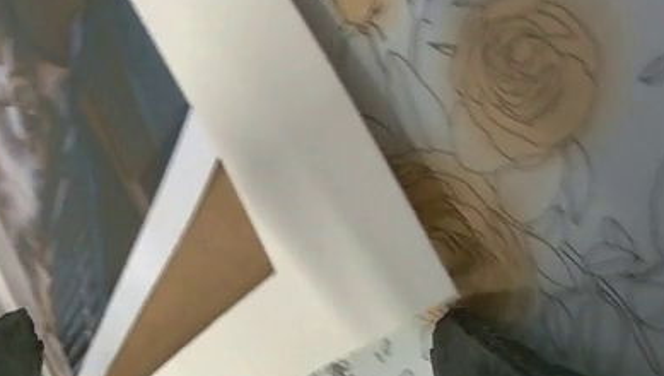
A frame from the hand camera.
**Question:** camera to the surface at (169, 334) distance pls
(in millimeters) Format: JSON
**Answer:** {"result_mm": 266}

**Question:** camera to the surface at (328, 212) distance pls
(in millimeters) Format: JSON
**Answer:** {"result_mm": 169}

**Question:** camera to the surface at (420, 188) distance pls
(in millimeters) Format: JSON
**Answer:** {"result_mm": 149}

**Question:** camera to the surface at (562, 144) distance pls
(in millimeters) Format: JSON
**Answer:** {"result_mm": 122}

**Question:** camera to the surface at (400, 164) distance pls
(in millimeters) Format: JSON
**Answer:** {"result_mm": 150}

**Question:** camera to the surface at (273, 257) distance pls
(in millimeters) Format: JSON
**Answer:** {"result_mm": 193}

